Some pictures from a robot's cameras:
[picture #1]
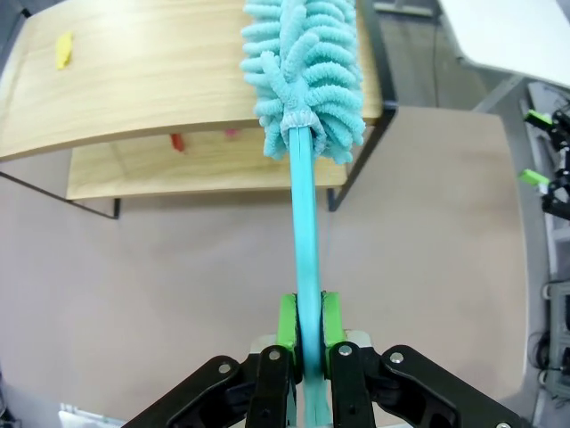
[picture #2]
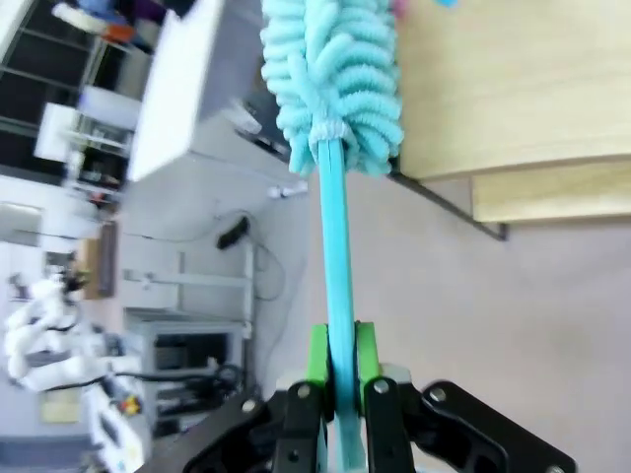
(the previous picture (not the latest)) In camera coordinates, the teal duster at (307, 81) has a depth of 5.2 inches.
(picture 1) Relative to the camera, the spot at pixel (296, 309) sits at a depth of 5.1 inches.
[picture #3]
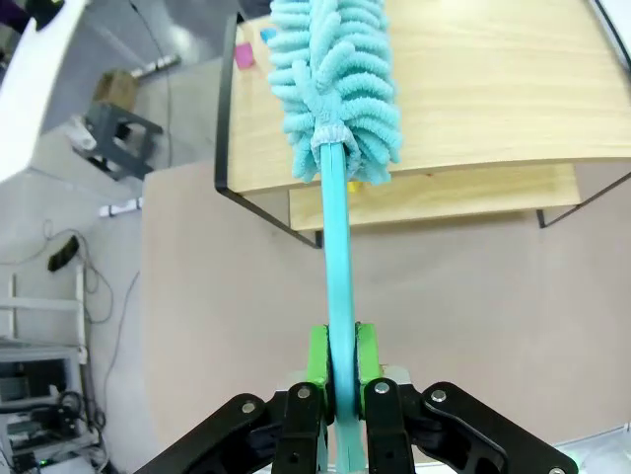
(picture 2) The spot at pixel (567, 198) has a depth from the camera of 12.1 inches.
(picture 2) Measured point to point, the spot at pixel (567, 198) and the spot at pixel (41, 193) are 237.7 inches apart.
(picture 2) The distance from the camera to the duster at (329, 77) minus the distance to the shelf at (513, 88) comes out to -2.2 inches.
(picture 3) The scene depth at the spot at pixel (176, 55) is 78.5 inches.
